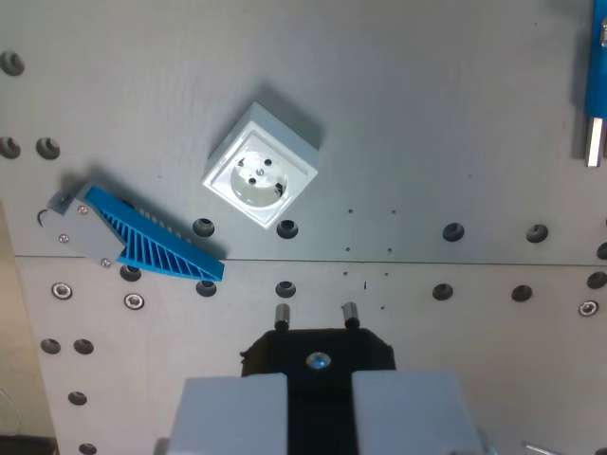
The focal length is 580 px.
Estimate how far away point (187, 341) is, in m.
0.54
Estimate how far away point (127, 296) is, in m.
0.51
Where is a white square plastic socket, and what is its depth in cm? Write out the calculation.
Position in the image: (262, 166)
Opposite edges: (232, 204), (291, 130)
Size in pixels = sqrt((291 - 232)^2 + (204 - 130)^2) = 95 px
Actual size: about 7.0 cm
Depth = focal length * actual size / size in pixels = 580 * 7.0 / 95 = 42.7 cm
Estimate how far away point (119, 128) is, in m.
0.44
